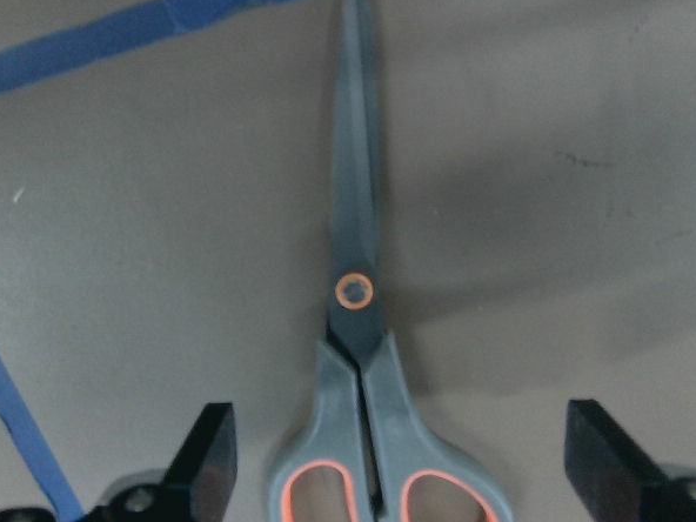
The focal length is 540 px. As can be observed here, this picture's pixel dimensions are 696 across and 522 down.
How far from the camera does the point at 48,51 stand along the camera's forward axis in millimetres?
145

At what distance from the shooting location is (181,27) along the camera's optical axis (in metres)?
0.145

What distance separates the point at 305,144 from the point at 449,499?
0.412 ft

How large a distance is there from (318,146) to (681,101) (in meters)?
0.101

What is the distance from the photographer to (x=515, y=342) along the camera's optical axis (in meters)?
0.161

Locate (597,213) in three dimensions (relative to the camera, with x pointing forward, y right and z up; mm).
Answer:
(154, 71, 14)

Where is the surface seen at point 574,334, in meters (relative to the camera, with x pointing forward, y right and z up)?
(0.161, 0.067, -0.022)

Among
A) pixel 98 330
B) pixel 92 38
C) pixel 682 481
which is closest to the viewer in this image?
pixel 682 481

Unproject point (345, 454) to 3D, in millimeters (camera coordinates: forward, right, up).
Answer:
(171, -1, -61)

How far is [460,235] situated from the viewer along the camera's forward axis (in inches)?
6.09

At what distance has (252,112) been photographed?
0.149 m

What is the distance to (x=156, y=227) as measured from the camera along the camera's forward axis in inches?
6.16

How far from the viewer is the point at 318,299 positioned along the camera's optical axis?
0.535ft

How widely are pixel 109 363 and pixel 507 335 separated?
120mm

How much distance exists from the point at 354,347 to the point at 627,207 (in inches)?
3.50

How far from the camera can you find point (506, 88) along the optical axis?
14.6 cm

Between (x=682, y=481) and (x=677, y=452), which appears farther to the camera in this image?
(x=677, y=452)

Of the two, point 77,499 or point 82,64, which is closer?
point 82,64

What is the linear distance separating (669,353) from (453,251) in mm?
74

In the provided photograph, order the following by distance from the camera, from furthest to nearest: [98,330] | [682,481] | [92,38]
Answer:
1. [98,330]
2. [92,38]
3. [682,481]

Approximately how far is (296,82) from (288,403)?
0.318 ft

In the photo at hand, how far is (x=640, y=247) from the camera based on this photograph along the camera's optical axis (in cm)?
15.6

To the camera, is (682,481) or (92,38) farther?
(92,38)
